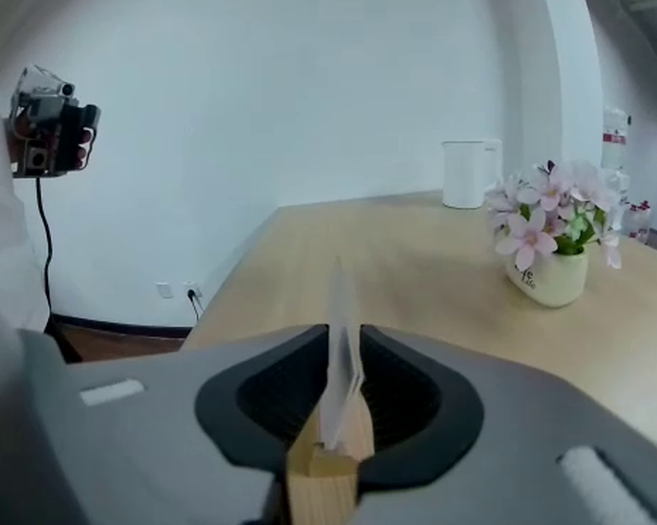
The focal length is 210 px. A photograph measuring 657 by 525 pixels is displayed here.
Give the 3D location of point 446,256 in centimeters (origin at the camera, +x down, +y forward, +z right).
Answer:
(-0.5, 39.0, 23.3)

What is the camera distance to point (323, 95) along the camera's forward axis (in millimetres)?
692

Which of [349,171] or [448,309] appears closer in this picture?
[448,309]

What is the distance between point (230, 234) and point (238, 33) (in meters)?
0.902

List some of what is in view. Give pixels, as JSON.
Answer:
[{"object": "thin pale card", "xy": [341, 337]}]

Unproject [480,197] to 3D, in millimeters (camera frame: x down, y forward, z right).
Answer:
(-204, 600, 516)

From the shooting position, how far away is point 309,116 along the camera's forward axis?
735 mm

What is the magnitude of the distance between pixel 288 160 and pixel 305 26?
1.907 feet

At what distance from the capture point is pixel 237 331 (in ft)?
0.931

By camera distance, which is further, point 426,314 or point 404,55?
point 404,55

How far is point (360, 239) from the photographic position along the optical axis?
50.6 centimetres

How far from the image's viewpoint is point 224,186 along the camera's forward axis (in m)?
0.864

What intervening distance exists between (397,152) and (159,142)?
1.095 meters

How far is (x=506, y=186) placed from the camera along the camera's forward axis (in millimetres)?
232

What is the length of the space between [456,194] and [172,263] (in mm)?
1388

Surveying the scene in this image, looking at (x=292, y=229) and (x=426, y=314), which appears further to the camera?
(x=292, y=229)

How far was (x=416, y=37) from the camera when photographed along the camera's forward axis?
0.552m

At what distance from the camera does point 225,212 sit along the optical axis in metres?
0.928
